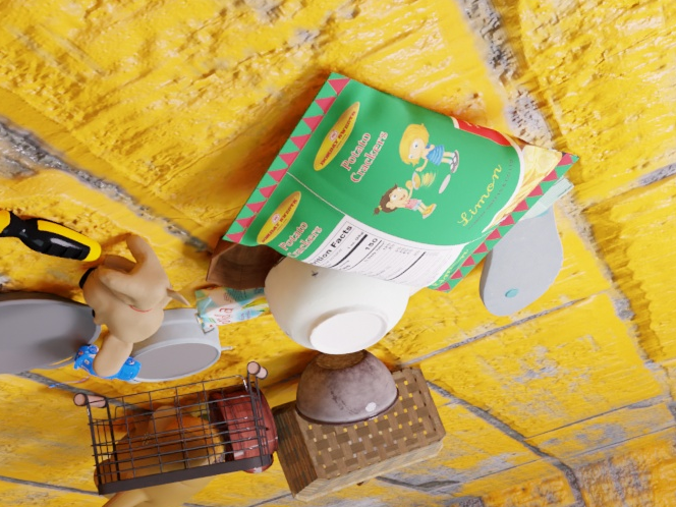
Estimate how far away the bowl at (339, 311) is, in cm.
96.4
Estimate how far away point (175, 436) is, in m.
1.15
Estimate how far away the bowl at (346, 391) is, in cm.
128.6
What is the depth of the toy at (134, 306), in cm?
91.2
